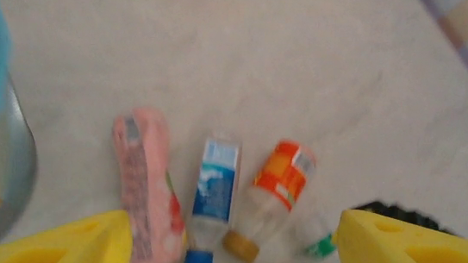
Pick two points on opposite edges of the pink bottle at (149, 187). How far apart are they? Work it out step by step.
True span ≈ 5.0 cm
Endpoints: (122, 191), (169, 185)
Span in the image = sqrt((169 - 122)^2 + (191 - 185)^2) = 47 px
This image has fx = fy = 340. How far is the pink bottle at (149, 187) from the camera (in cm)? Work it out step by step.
Depth = focal length * true span / span in the image = 340 * 5.0 / 47 = 36.2 cm
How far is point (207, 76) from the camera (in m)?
0.514
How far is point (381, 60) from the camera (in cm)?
64.8
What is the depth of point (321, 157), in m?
0.501
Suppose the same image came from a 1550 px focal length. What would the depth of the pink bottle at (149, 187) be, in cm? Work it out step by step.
Depth = focal length * true span / span in the image = 1550 * 5.0 / 47 = 164.9 cm
